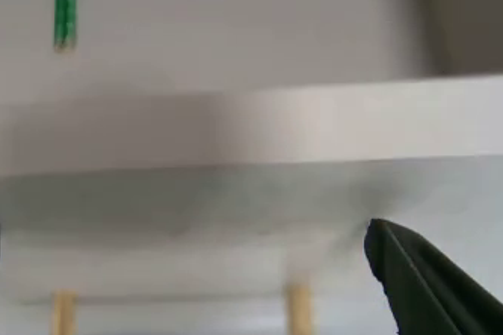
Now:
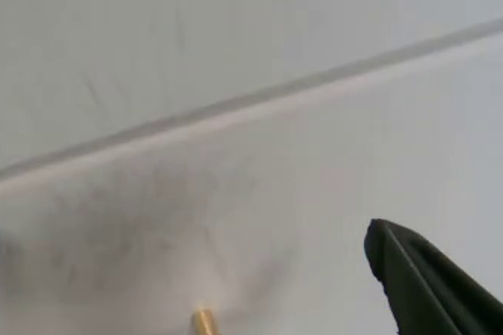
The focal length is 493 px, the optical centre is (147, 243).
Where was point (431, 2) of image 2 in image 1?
out of view
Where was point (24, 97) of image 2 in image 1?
out of view
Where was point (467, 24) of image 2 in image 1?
out of view
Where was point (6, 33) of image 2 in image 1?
out of view
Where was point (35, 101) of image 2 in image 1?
out of view
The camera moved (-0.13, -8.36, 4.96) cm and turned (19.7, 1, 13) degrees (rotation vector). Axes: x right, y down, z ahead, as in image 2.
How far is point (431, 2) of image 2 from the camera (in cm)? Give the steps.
Match in image 1: out of view, so can't triangulate
Estimated depth ≈ 14.0 cm
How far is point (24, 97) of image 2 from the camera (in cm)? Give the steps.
Match in image 1: out of view, so can't triangulate
Estimated depth ≈ 13.0 cm
